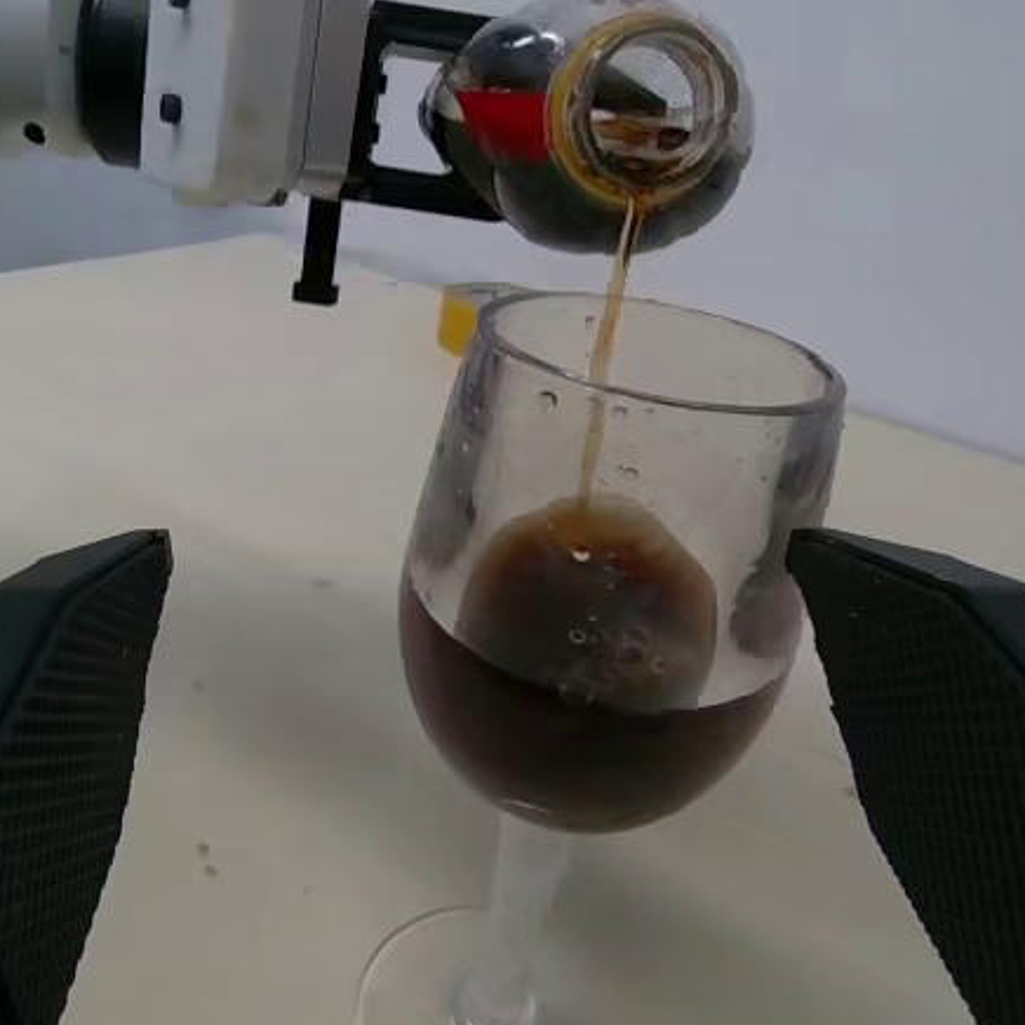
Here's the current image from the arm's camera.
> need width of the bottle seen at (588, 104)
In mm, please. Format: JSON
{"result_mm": 51}
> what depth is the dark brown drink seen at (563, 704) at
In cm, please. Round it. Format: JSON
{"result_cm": 14}
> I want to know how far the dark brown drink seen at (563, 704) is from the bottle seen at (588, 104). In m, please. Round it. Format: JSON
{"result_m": 0.10}
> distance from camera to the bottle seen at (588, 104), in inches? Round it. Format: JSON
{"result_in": 6}
